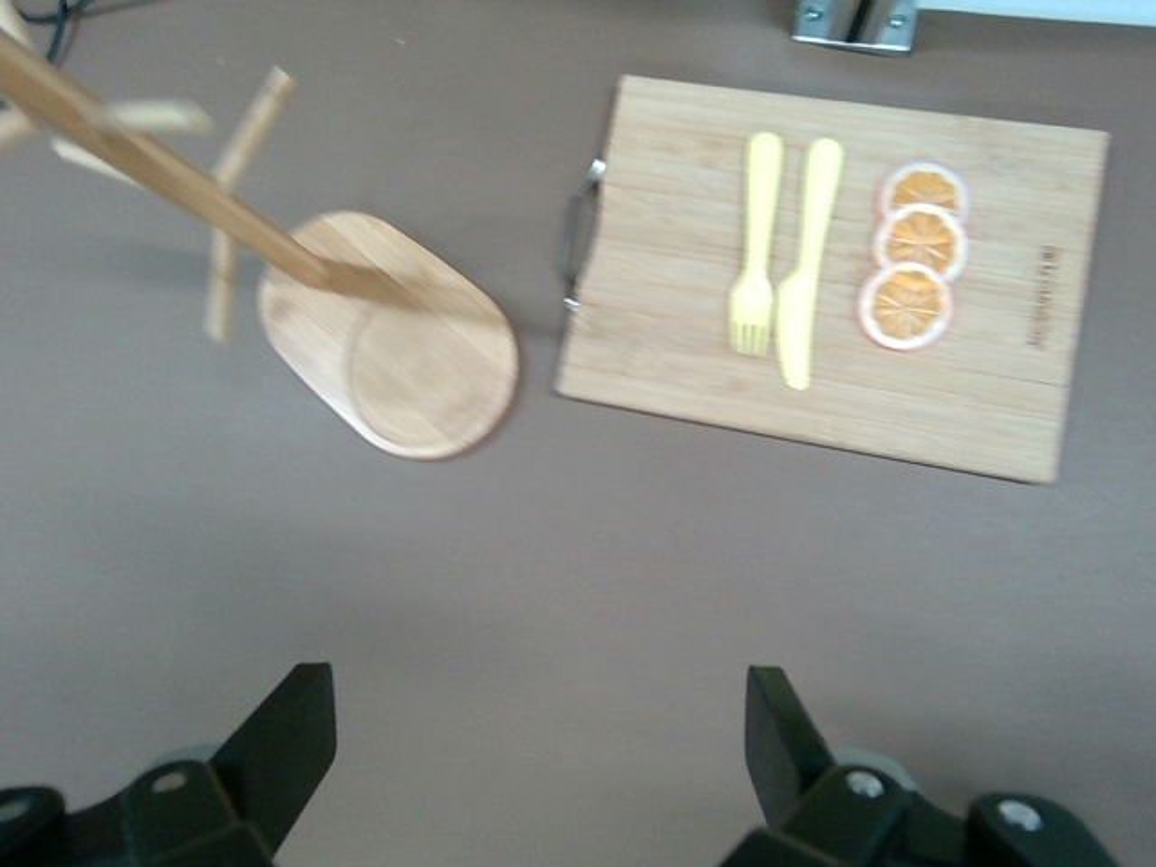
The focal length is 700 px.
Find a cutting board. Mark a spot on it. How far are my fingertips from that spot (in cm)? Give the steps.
Where the fingertips would meet: at (539, 706), depth ≈ 16.4 cm
Cutting board: at (972, 401), depth ≈ 45.5 cm
Ahead = object depth − fingertip depth = 45.5 − 16.4 = 29.1 cm
Right of the fingertips ≈ 26.4 cm
Down from the fingertips ≈ -8.8 cm
Straight-line distance = √(ahead² + right² + down²) = √(29.1² + 26.4² + (-8.8)²) = 40.3 cm
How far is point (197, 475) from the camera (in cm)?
53.6
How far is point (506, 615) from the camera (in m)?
0.495
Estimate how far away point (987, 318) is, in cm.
45.8
